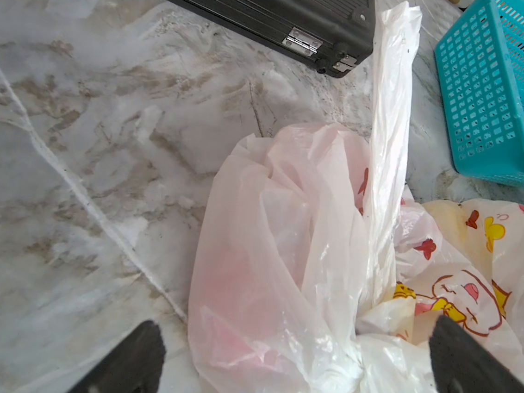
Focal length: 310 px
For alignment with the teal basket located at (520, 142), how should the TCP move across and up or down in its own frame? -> 9.1 in to the right and 1.8 in down
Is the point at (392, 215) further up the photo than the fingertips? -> yes
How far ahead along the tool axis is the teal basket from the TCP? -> ~9.1 in
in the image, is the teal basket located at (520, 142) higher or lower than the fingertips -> higher
